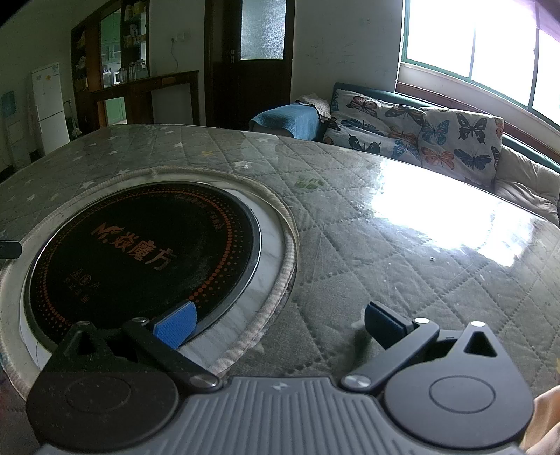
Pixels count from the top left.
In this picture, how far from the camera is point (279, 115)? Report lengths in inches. From where the picture was taken, point (279, 115) is about 45.3 in away.
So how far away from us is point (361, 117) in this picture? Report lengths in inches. The z-distance from the camera to point (361, 117) is 55.4 in.
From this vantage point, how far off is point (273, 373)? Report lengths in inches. Point (273, 373) sits 4.9 in from the camera.
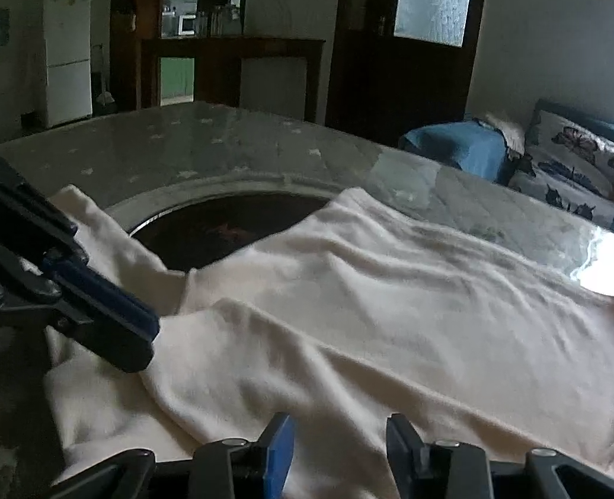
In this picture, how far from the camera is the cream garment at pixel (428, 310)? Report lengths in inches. From where the picture was taken, the cream garment at pixel (428, 310) is about 10.6 in away.
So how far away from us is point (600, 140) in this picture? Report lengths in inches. The z-distance from the camera to point (600, 140) is 56.2 in.
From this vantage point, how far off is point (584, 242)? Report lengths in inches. Point (584, 242) sits 15.9 in from the camera.
